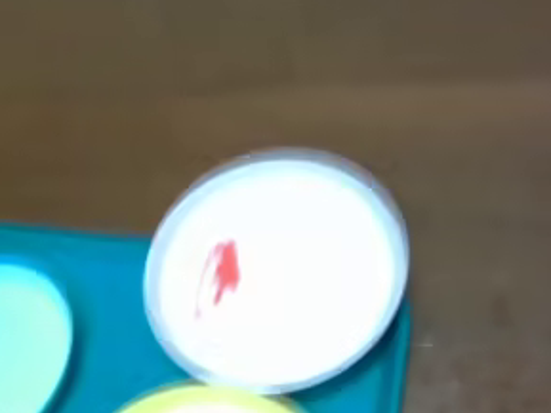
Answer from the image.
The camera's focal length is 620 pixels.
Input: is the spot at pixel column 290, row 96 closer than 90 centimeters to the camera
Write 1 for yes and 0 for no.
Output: 1
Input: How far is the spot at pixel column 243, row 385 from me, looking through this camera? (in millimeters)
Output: 397 millimeters
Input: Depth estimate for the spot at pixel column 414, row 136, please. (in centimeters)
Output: 55.9 centimeters
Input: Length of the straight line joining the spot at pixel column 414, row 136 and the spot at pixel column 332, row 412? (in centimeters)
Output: 26.0 centimeters
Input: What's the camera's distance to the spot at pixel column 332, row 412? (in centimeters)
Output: 39.7 centimeters
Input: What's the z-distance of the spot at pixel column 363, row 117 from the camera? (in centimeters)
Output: 58.5 centimeters
